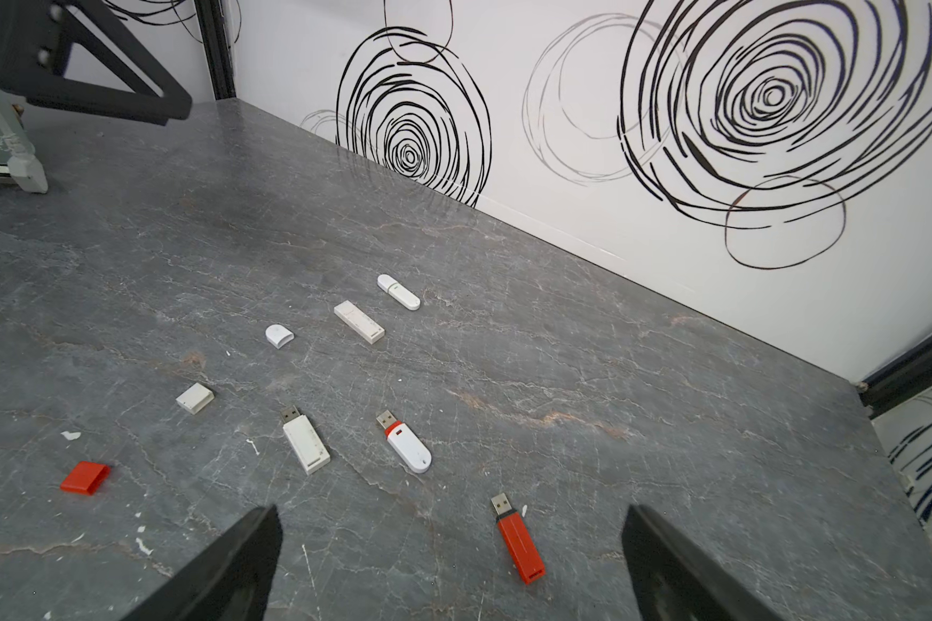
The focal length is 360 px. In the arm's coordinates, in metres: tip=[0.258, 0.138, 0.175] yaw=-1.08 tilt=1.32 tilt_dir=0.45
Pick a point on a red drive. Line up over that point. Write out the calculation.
Red drive: at (520, 540)
Where the gripper would land: below the picture
Error right in the picture ~ 0.071 m
Error up in the picture ~ 0.055 m
Picture right, in the arm's axes = (cos(yaw), sin(yaw)) = (cos(-1.08), sin(-1.08)) = (0.471, -0.882)
Picture up, in the arm's axes = (-sin(yaw), cos(yaw)) = (0.882, 0.471)
Move = error right * picture right + error up * picture up = 0.071 * (0.471, -0.882) + 0.055 * (0.882, 0.471) = (0.082, -0.037) m
New position = tip + move = (0.258, 0.138) + (0.082, -0.037) = (0.340, 0.101) m
Length of the move = sqrt(0.082**2 + (-0.037)**2) = 0.090 m
Lined up before the move (within 0.02 m)? 0.090 >= 0.02, so no
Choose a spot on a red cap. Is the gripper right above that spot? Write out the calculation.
Red cap: at (86, 478)
Where the gripper would land: below the picture
Error right in the picture ~ -0.209 m
Error up in the picture ~ 0.067 m
Picture right, in the arm's axes = (cos(yaw), sin(yaw)) = (cos(-1.08), sin(-1.08)) = (0.471, -0.882)
Picture up, in the arm's axes = (-sin(yaw), cos(yaw)) = (0.882, 0.471)
Move = error right * picture right + error up * picture up = -0.209 * (0.471, -0.882) + 0.067 * (0.882, 0.471) = (-0.039, 0.216) m
New position = tip + move = (0.258, 0.138) + (-0.039, 0.216) = (0.219, 0.354) m
Length of the move = sqrt((-0.039)**2 + 0.216**2) = 0.219 m
Lined up (within 0.02 m)? 0.219 >= 0.02, so no
